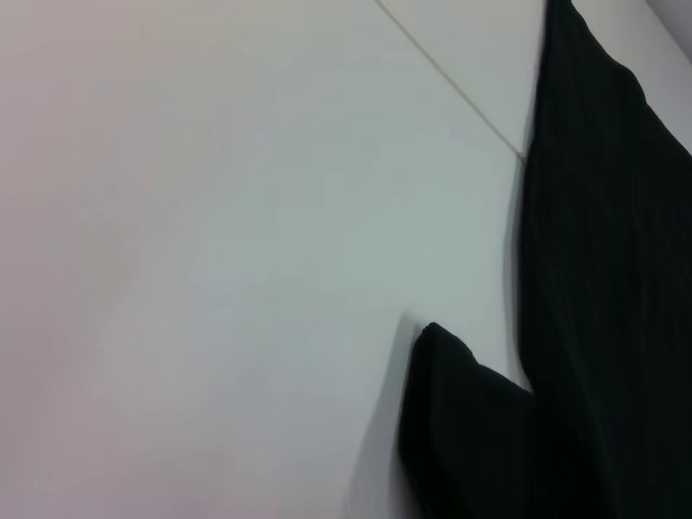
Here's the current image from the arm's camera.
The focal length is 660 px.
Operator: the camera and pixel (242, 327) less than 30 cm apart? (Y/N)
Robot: Y
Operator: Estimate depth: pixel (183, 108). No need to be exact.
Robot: 21 cm, roughly.
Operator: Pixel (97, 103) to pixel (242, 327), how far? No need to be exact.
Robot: That's roughly 8 cm.
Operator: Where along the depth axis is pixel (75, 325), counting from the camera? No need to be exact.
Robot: 16 cm.
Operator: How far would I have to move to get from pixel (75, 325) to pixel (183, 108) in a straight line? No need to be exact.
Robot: About 9 cm, straight-line.
